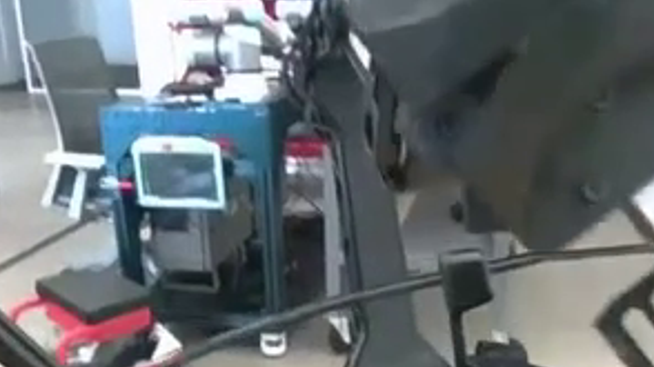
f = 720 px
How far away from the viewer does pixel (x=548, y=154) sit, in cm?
about 15 cm

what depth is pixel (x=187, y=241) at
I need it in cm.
about 258 cm

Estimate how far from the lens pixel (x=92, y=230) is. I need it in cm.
about 377 cm

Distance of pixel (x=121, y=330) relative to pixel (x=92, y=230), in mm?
about 1573 mm

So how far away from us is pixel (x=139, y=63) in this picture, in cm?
about 480 cm

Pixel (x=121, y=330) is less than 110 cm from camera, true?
no

